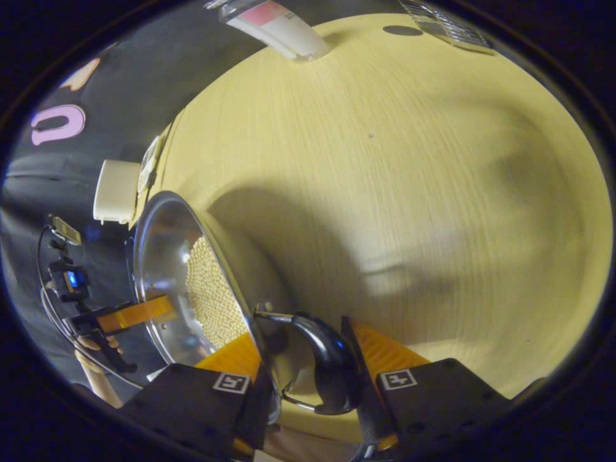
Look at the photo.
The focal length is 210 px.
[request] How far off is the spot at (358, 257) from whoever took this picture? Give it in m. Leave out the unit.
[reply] 0.144
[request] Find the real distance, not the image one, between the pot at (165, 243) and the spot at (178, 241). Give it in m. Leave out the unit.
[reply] 0.021
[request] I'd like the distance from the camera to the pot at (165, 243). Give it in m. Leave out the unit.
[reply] 0.229
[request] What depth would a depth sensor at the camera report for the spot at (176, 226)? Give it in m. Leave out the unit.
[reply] 0.219
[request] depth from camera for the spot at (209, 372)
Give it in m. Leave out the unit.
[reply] 0.059
